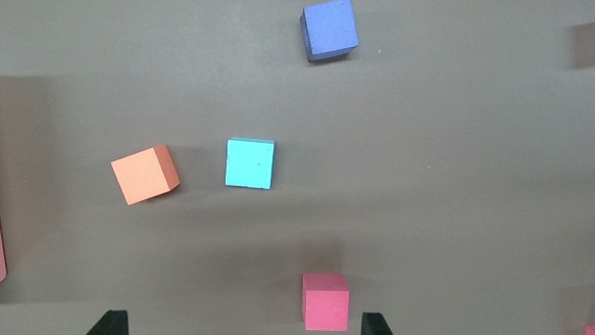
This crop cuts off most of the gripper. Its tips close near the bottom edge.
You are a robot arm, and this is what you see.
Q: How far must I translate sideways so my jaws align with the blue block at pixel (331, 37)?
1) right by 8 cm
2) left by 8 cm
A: 1)
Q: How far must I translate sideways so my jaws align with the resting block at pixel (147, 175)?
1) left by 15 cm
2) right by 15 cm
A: 1)
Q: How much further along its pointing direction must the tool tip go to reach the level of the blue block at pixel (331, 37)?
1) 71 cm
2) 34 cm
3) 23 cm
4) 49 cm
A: 2)
